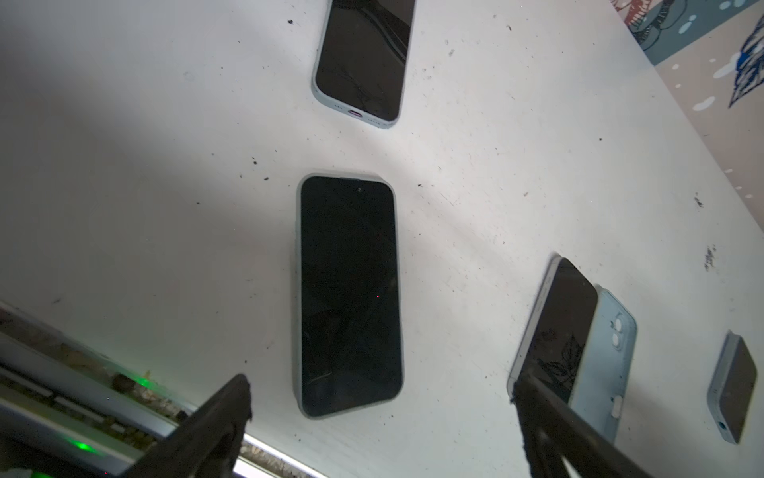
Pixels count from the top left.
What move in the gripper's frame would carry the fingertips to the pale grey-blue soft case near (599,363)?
0.244 meters right, 0.165 meters down and 0.140 meters forward
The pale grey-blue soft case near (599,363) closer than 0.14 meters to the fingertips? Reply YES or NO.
NO
